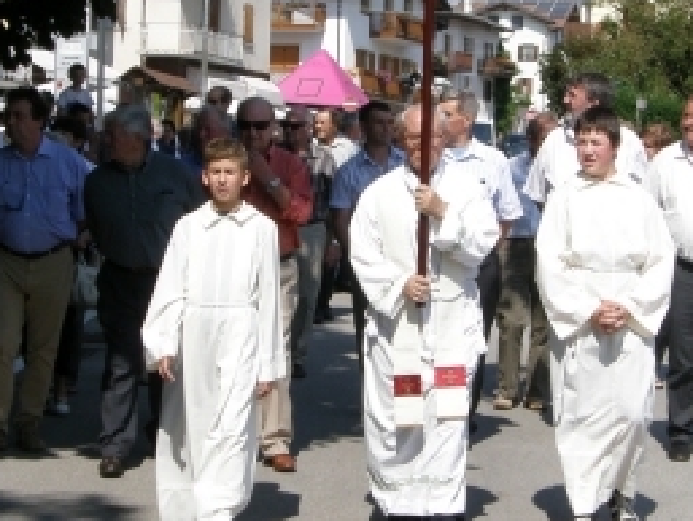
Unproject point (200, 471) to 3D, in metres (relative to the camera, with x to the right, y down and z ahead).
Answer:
(-0.58, 0.83, 7.56)

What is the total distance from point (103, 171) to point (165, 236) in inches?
18.8

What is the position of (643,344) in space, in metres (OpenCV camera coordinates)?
(1.24, 0.35, 7.85)

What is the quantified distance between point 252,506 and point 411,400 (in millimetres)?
1263

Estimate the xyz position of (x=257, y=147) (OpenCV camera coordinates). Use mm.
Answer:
(-508, -647, 10732)

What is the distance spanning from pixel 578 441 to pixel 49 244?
322cm

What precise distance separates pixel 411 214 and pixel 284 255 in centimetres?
311

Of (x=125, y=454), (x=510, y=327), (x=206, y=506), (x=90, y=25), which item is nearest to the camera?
(x=206, y=506)

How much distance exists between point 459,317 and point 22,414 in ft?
9.71

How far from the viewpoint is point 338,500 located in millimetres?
8671

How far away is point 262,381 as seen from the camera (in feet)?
25.6

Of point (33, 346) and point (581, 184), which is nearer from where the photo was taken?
point (581, 184)

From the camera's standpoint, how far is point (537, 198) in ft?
38.4

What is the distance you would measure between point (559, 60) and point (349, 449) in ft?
205

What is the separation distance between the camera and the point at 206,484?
7.47m

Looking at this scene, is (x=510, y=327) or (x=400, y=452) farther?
(x=510, y=327)

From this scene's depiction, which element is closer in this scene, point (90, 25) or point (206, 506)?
point (206, 506)

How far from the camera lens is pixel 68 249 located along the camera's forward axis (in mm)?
9781

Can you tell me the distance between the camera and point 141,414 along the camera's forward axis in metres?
10.9

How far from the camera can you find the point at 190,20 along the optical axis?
7272 centimetres

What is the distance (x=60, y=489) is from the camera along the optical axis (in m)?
8.79

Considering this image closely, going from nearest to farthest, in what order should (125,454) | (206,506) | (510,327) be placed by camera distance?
(206,506) → (125,454) → (510,327)

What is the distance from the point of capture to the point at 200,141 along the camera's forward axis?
11.5 metres
